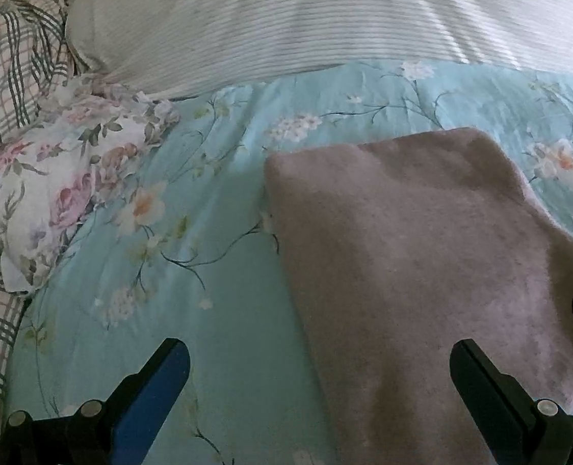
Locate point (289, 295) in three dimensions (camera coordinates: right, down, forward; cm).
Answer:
(0.2, 5.4, 27.0)

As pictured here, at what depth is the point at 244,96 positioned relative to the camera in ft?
1.71

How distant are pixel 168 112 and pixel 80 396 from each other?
0.50 meters

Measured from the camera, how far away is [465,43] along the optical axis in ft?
1.43

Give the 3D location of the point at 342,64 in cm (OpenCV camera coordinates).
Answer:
(9.3, -30.2, 50.5)

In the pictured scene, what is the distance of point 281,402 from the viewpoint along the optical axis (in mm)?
208

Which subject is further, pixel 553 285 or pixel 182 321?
pixel 182 321

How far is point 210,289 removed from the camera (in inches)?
11.67

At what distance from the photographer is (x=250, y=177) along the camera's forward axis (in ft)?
1.27

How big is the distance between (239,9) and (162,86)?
0.718ft

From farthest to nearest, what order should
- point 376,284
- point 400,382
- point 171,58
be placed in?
point 171,58
point 376,284
point 400,382

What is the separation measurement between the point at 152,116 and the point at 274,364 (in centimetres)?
52.7

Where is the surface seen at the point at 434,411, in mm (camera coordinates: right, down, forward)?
(85, 105, 150)

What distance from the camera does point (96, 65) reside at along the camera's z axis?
20.42 inches

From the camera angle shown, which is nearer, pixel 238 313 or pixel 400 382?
pixel 400 382

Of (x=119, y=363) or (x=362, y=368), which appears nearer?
(x=362, y=368)

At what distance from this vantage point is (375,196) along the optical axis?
0.26 meters

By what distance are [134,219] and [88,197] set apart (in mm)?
129

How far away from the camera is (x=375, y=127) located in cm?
40.3

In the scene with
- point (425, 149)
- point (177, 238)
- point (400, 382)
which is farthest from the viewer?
point (177, 238)

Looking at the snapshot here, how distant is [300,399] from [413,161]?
24.9 centimetres

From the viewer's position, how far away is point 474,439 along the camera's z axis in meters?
0.13

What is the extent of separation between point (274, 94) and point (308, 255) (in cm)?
35.7
